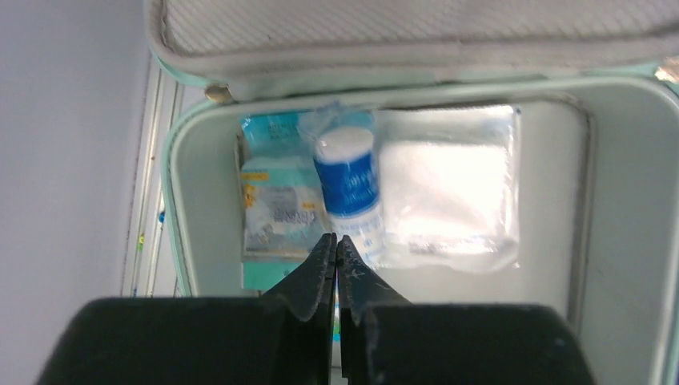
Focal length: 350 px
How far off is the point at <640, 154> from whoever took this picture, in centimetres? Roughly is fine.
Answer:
17
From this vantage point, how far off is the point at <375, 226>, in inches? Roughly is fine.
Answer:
8
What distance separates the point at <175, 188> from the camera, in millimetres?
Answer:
190
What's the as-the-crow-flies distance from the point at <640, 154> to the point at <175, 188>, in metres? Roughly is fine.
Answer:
0.24
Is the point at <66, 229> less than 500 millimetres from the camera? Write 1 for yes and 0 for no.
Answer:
1
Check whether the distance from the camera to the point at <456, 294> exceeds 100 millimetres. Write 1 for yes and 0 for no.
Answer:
1
